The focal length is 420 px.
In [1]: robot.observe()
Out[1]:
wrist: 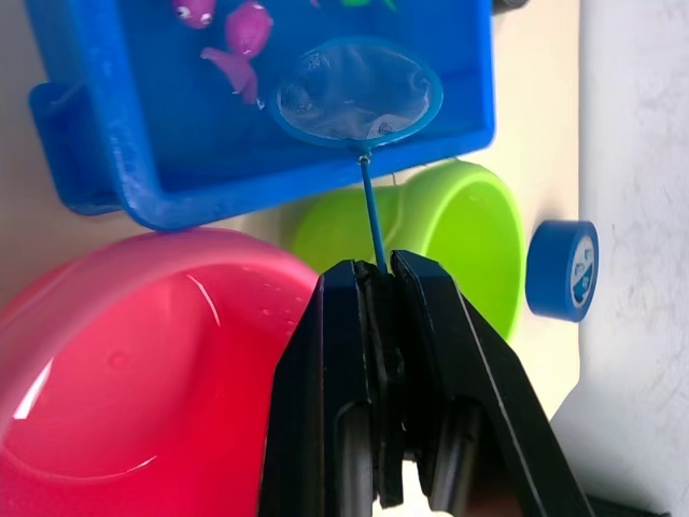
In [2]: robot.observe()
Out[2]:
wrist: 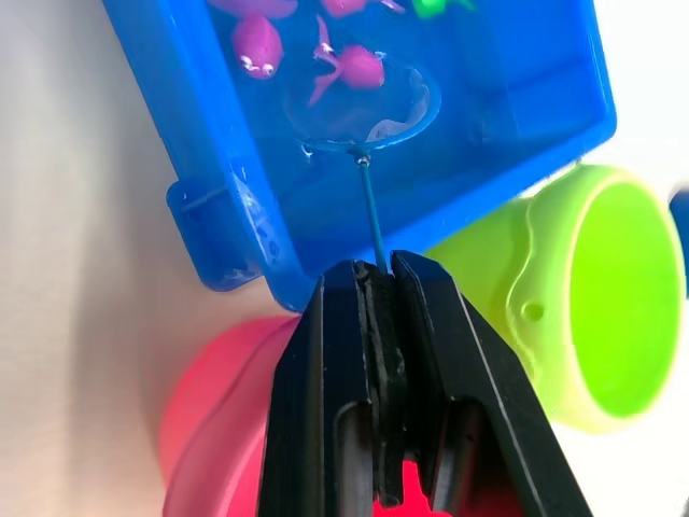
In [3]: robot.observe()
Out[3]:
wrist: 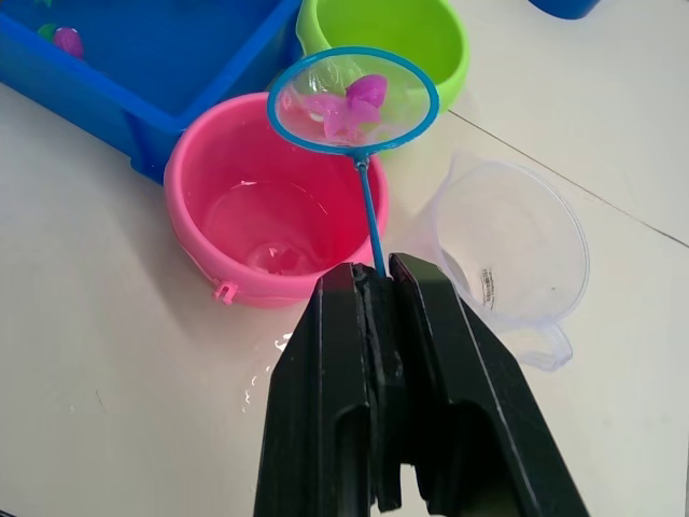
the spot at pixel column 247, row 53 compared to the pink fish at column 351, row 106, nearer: pink fish at column 351, row 106
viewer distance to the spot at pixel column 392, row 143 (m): 0.181
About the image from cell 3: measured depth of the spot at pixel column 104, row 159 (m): 0.299
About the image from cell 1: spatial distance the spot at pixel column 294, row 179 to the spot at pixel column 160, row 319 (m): 0.081
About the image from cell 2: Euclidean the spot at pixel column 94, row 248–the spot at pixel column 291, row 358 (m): 0.140
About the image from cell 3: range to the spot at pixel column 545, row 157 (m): 0.416
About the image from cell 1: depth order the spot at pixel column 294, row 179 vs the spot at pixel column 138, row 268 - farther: spot at pixel column 294, row 179
